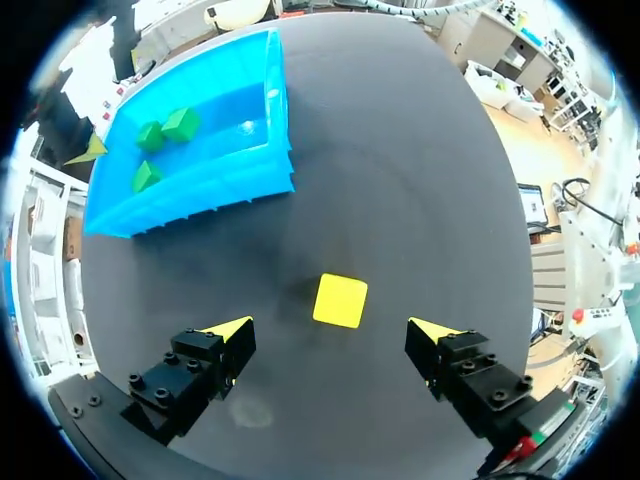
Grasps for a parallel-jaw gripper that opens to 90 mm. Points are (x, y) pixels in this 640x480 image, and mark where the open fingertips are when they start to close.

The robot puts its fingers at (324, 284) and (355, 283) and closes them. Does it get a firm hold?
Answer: No

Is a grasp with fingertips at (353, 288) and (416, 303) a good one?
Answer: No

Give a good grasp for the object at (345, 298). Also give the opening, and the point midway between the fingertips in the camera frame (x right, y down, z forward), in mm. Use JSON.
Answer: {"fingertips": [[304, 289], [372, 304]], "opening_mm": 52, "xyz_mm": [7, 39, 152]}

